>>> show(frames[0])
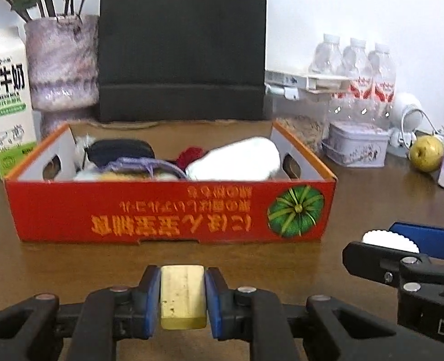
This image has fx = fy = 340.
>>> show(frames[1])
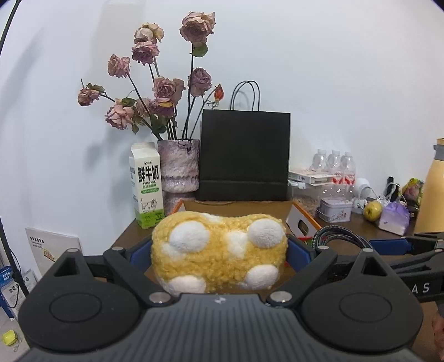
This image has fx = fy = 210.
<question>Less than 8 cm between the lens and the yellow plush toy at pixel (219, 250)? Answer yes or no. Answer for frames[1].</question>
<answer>No.</answer>
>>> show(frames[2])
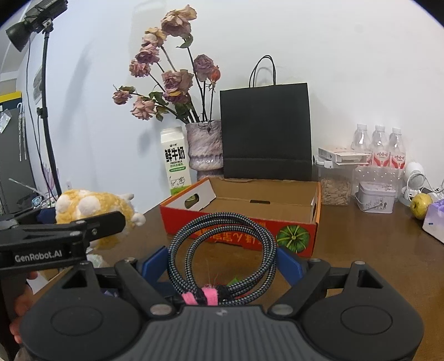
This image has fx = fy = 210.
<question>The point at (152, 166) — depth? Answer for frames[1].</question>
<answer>53.3 cm.</answer>
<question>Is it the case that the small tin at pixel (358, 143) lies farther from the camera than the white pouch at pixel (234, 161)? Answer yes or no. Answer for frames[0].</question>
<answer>Yes.</answer>
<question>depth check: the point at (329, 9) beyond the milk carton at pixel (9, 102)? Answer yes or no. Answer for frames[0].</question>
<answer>Yes.</answer>
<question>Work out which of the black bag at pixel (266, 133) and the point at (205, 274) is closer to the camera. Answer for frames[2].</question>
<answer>The point at (205, 274).</answer>
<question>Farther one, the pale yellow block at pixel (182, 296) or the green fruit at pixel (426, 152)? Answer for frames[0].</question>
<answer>The green fruit.</answer>
